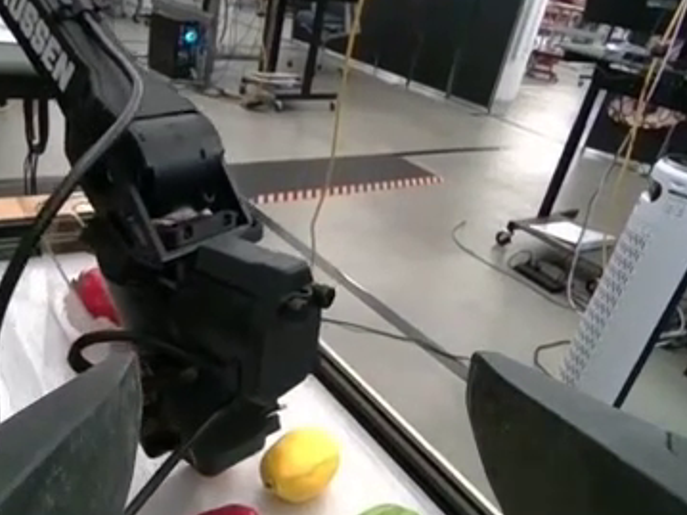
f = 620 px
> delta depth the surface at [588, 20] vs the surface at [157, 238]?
2.63 m.
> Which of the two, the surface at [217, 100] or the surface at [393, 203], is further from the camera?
The surface at [217, 100].
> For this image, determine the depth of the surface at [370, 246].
3.32 m.
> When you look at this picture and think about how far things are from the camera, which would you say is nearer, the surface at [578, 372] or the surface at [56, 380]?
The surface at [56, 380].
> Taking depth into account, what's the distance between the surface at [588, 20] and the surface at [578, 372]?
My estimate is 1.90 m.
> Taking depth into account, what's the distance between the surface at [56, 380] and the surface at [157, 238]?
About 0.31 m.
